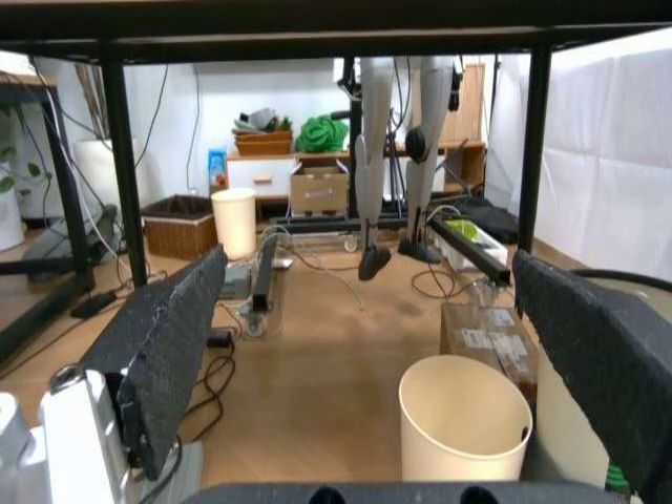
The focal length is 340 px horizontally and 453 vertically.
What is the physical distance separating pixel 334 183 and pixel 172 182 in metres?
1.308

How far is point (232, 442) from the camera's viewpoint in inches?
35.91

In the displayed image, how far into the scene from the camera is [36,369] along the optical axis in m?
1.172

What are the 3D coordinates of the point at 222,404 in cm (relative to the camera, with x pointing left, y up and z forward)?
(34.4, -34.2, 102.9)

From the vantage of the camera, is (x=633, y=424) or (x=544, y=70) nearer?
(x=633, y=424)

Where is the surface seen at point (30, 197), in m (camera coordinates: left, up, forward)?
(2.239, 0.314, 2.463)

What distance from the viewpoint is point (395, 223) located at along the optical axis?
2.028m

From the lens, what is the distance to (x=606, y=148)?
1.469 metres

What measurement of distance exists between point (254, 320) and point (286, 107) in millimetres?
1593

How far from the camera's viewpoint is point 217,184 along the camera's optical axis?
7.829 ft

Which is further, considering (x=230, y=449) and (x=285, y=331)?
(x=285, y=331)

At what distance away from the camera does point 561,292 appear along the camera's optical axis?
0.327 ft

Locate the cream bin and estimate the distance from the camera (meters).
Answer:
[462,421], 0.732 meters

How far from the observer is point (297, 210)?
85.94 inches

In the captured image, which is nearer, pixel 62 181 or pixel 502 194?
pixel 62 181

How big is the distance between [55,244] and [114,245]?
29.6cm

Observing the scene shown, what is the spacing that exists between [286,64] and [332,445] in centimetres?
212.4

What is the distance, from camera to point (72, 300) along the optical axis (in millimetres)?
1522
